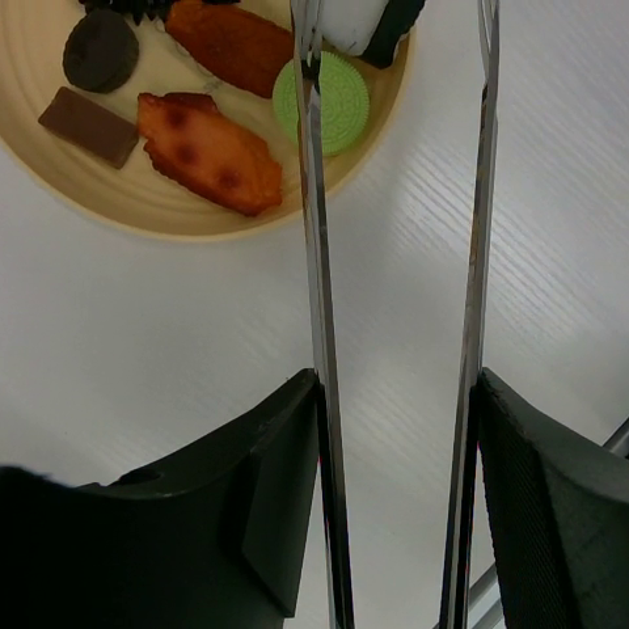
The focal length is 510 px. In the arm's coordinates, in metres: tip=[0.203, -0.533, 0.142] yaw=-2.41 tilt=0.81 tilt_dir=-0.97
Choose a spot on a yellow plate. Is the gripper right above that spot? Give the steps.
Yellow plate: pixel (16, 38)
Where the gripper would land: (366, 335)
Gap right in the picture ≈ -0.158 m
Gap up in the picture ≈ 0.138 m
Picture right, in the arm's axes = (cos(yaw), sin(yaw)) = (cos(-2.41), sin(-2.41)) = (-0.744, -0.668)
Picture up, in the arm's axes = (-sin(yaw), cos(yaw)) = (0.668, -0.744)
Move = gap right · picture right + gap up · picture up = -0.158 · (-0.744, -0.668) + 0.138 · (0.668, -0.744) = (0.210, 0.003) m
Target = tip + move = (0.203, -0.533) + (0.210, 0.003) = (0.413, -0.530) m
Distance to move = √(0.210² + 0.003²) = 0.210 m
Lined up (within 0.02 m)? 0.210 ≥ 0.02, so no
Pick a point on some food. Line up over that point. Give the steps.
Food: pixel (223, 163)
Where the gripper would land: (366, 335)
Gap right in the picture ≈ -0.066 m
Gap up in the picture ≈ 0.082 m
Picture right, in the arm's axes = (cos(yaw), sin(yaw)) = (cos(-2.41), sin(-2.41)) = (-0.744, -0.668)
Picture up, in the arm's axes = (-sin(yaw), cos(yaw)) = (0.668, -0.744)
Move = gap right · picture right + gap up · picture up = -0.066 · (-0.744, -0.668) + 0.082 · (0.668, -0.744) = (0.104, -0.017) m
Target = tip + move = (0.203, -0.533) + (0.104, -0.017) = (0.307, -0.550) m
Distance to move = √(0.104² + (-0.017)²) = 0.105 m
Already lined up (within 0.02 m)? 0.105 ≥ 0.02, so no
